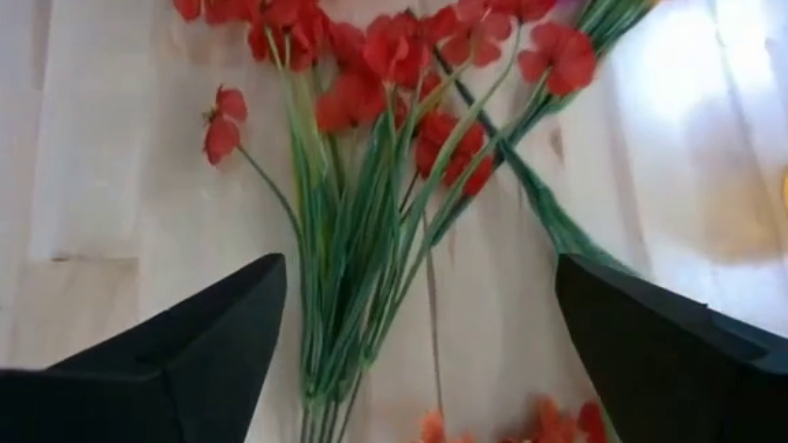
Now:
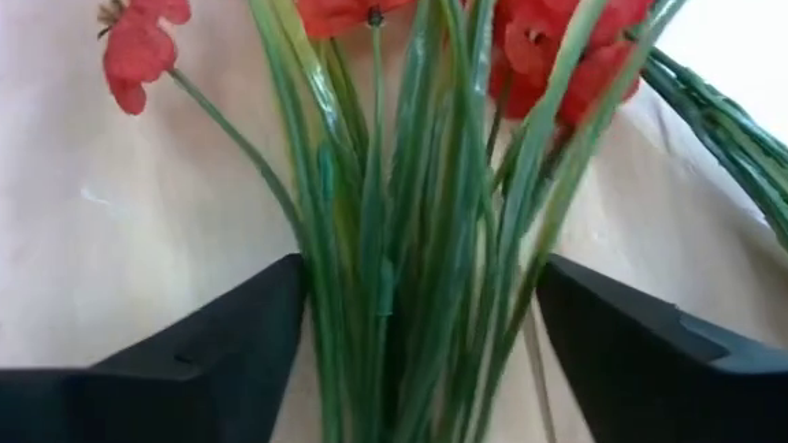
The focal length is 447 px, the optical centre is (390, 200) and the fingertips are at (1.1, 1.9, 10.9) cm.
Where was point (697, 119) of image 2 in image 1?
[531, 194]
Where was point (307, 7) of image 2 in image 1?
[319, 115]
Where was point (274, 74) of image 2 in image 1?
[295, 149]
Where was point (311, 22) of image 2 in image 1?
[320, 123]
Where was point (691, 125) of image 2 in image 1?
[528, 196]
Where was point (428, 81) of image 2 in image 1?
[378, 159]
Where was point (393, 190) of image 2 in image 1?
[352, 214]
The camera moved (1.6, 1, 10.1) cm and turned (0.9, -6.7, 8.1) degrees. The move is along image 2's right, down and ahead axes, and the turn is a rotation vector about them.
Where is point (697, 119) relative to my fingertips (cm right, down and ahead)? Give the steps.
In image 1: (531, 194)
Lens distortion: small
Without the rotation = (531, 194) rotated by (-0.9, 6.7, -8.1) degrees = (589, 176)
Parallax in x = 589 - 697 = -108 px
Pixels from centre = 589 - 390 = 199 px
Depth = (focal length * move right - pixels from centre * move ahead) / parallax = (447 * 1.6 - 199 * 10.1) / (-108) = (715.2 - 2009.9) / (-108) = -1294.7 / (-108) = 12.0 cm
Right of the camera: about 8.4 cm
Down from the camera: about -2.2 cm
Offset = (right, down, depth) - fingertips = (8.4, -2.2, 12.0) - (1.1, 1.9, 10.9) = (7.3, -4.1, 1.1) cm
Would the fingertips close on that exact spot? no
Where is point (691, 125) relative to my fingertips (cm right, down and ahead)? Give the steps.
In image 1: (528, 196)
Lens distortion: small
Without the rotation = (528, 196) rotated by (-0.9, 6.7, -8.1) degrees = (586, 179)
Parallax in x = 586 - 691 = -105 px
Pixels from centre = 586 - 390 = 196 px
Depth = (focal length * move right - pixels from centre * move ahead) / parallax = (447 * 1.6 - 196 * 10.1) / (-105) = (715.2 - 1979.6) / (-105) = -1264.4 / (-105) = 12.0 cm
Right of the camera = (x - centre x) * depth / focal length = (691 - 390) * 12.0 / 447 = 8.1 cm
Down from the camera = (y - centre y) * depth / focal length = (125 - 200) * 12.0 / 447 = -2.0 cm
Offset = (right, down, depth) - fingertips = (8.1, -2.0, 12.0) - (1.1, 1.9, 10.9) = (7.0, -3.9, 1.1) cm
Would the fingertips close on that exact spot? no
